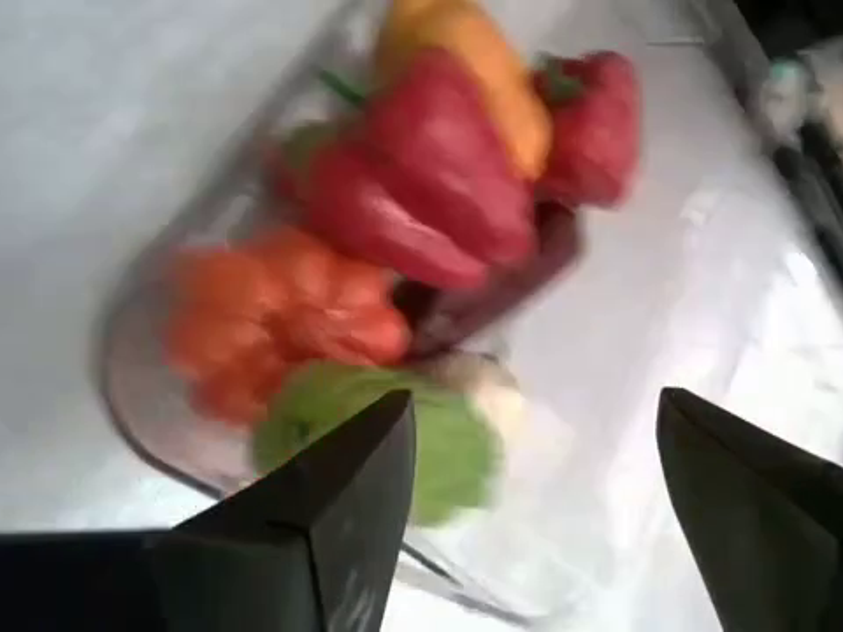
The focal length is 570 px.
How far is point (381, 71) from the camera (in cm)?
19.8
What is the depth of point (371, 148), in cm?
18.7
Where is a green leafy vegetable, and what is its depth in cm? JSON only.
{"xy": [327, 394], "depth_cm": 17.2}
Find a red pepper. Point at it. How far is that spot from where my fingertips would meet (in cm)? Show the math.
Where the fingertips would meet: pixel (541, 418), depth ≈ 10.9 cm
Red pepper: pixel (589, 85), depth ≈ 28.6 cm
Forward = object depth - fingertip depth = 28.6 - 10.9 = 17.7 cm
Right of the fingertips ≈ 4.1 cm
Down from the fingertips ≈ -13.6 cm
Straight-line distance = √(forward² + right² + down²) = √(17.7² + 4.1² + (-13.6)²) = 22.7 cm
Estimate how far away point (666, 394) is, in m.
0.105
